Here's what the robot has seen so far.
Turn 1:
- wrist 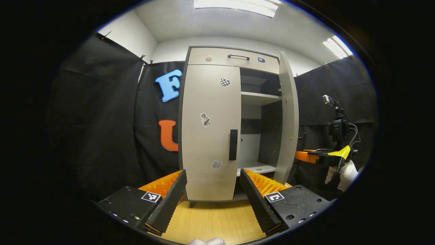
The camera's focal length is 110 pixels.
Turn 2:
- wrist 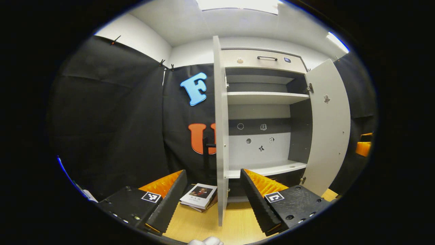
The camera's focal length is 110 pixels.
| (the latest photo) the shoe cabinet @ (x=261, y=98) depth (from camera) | 44.4cm. |
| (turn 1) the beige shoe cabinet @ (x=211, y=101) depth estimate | 43.2cm. |
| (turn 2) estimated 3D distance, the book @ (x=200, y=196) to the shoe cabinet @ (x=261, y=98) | 64.0cm. |
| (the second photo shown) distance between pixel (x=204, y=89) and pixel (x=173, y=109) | 32.1cm. |
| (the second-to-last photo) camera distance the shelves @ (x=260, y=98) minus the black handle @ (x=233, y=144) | 8.8cm. |
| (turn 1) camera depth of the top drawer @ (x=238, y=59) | 44.5cm. |
